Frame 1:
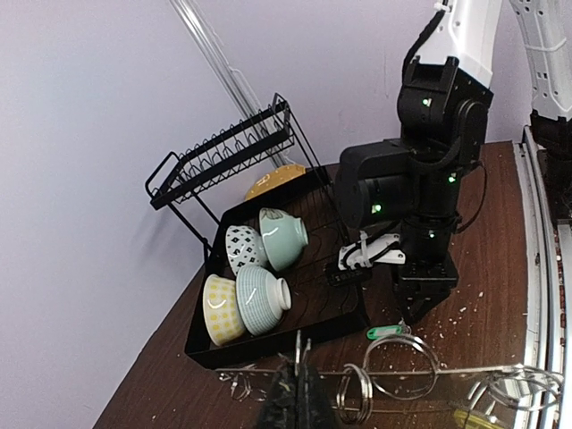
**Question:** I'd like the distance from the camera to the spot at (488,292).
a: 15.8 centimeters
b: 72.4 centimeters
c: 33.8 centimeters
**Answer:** c

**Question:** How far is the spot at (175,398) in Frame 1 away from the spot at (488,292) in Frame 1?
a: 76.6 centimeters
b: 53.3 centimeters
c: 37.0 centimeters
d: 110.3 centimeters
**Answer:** b

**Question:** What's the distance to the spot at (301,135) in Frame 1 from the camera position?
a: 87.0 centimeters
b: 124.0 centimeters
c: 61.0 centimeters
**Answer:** a

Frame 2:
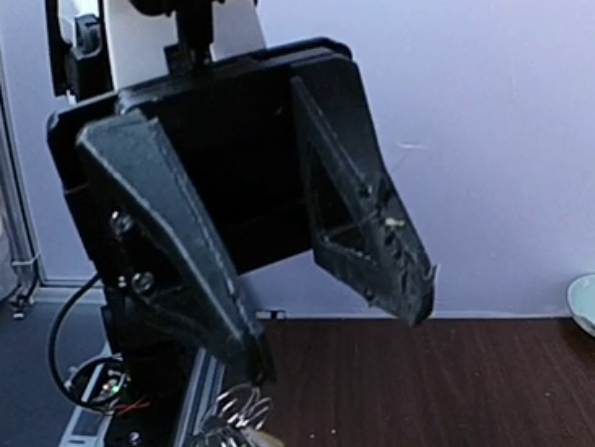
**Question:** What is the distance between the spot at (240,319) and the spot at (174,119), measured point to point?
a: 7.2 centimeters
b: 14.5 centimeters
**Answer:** a

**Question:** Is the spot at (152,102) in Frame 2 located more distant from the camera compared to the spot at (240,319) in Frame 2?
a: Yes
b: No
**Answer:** a

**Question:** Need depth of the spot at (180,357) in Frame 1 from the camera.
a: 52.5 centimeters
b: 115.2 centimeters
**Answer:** a

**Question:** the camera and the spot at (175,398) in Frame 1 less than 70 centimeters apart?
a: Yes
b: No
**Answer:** a

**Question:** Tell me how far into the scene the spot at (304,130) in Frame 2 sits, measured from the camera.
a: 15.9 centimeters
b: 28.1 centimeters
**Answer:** a

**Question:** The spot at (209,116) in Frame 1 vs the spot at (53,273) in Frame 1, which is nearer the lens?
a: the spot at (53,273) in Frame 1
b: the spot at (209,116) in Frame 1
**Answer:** a

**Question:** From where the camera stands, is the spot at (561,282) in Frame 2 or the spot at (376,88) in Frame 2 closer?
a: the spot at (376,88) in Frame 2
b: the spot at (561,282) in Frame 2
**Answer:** a

